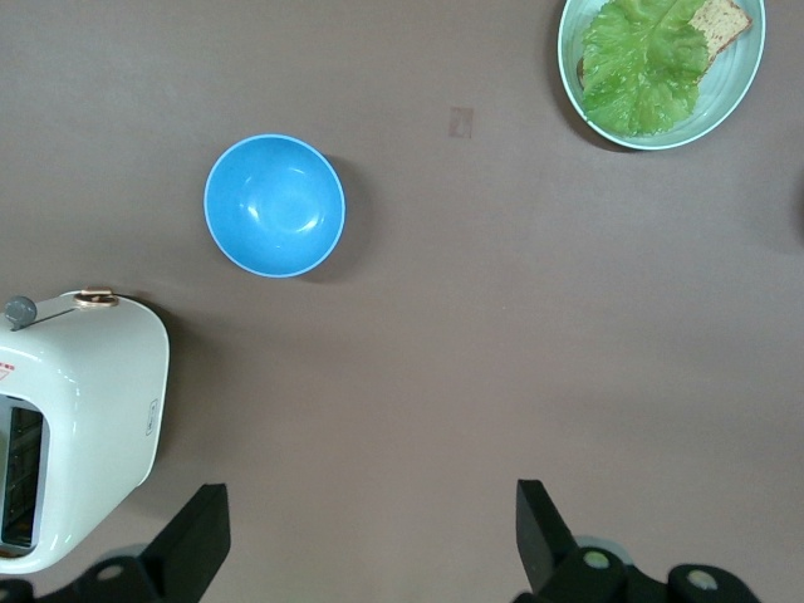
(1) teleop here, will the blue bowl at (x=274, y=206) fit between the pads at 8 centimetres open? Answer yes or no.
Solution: No.
